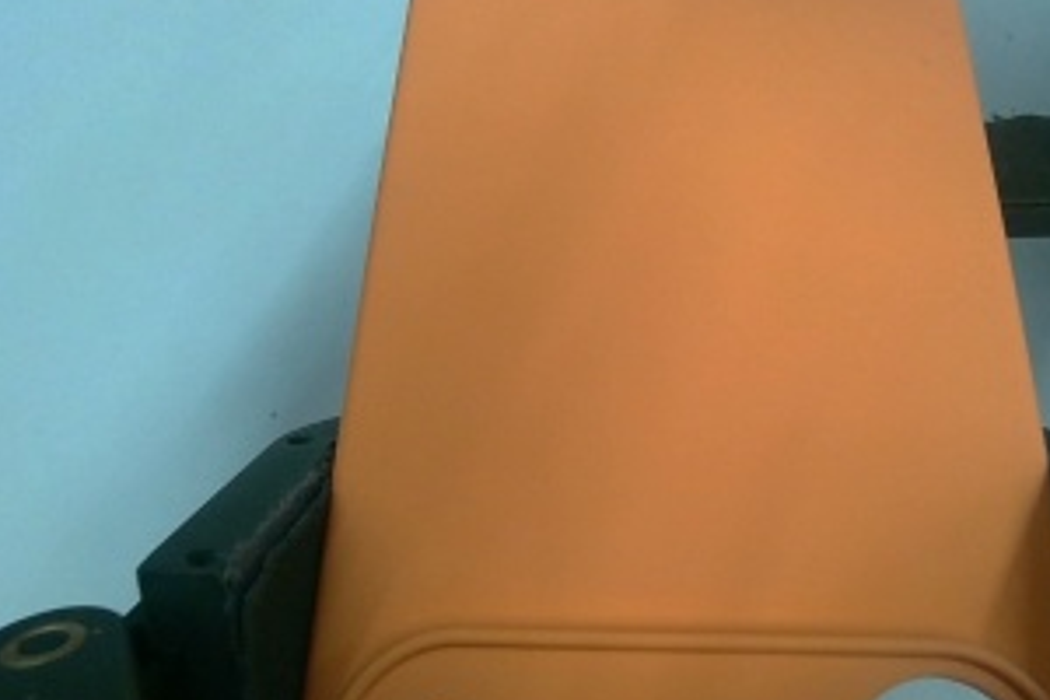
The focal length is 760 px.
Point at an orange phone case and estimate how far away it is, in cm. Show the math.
Location: (691, 523)
Edge pixels: (348, 409), (1034, 409)
Apparent span = 1034 − 348 = 686 px
True span ≈ 6.9 cm
Depth = focal length × true span ÷ apparent span = 760 × 6.9 ÷ 686 = 7.6 cm
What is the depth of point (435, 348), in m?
0.08
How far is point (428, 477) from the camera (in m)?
0.07
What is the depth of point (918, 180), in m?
0.09
